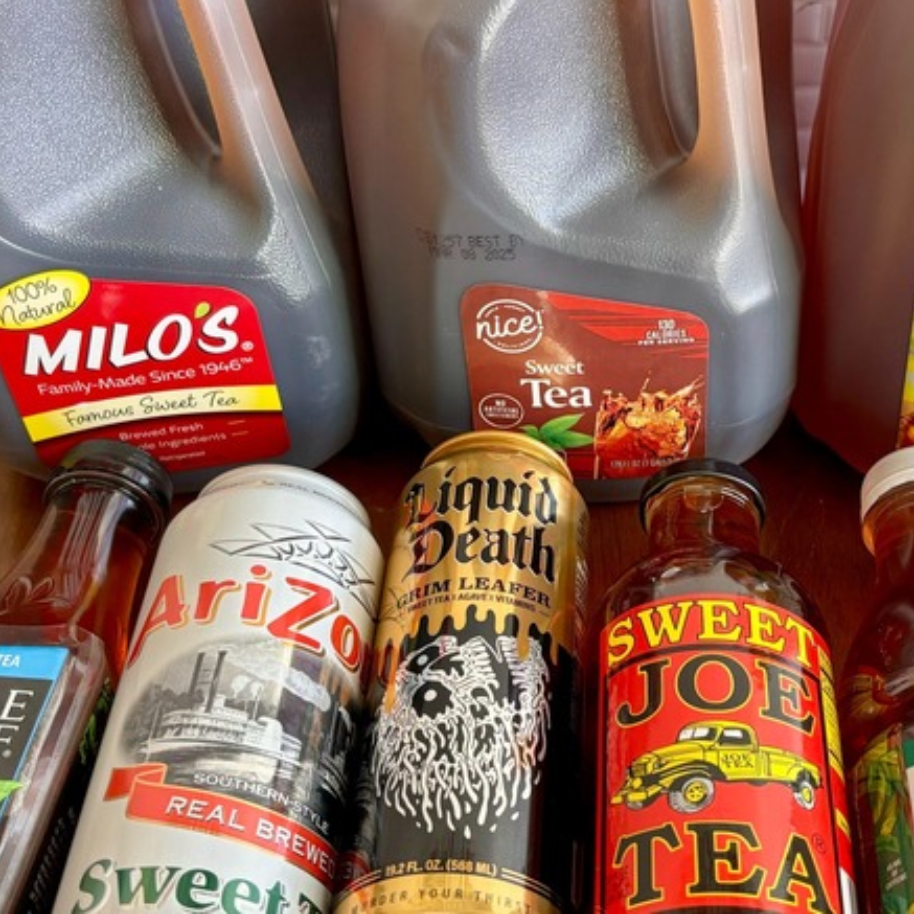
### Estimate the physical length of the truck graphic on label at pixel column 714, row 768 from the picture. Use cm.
5.4

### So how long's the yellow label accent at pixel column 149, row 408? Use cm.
9.1

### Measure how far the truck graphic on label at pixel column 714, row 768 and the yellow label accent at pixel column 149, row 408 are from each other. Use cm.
26.4

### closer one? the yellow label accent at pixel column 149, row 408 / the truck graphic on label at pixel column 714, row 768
truck graphic on label

